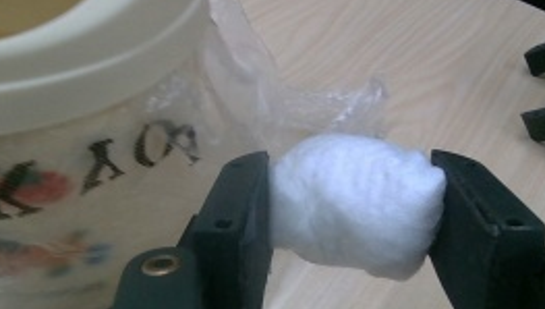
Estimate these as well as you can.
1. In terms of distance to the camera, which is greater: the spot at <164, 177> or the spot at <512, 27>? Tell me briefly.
The spot at <512, 27>, by depth.
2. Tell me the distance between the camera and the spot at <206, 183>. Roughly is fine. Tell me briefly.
Estimated at 17 centimeters.
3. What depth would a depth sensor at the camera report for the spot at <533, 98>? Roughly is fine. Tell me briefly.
34 centimeters, roughly.
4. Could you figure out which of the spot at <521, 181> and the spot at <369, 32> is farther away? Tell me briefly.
The spot at <369, 32> is more distant.
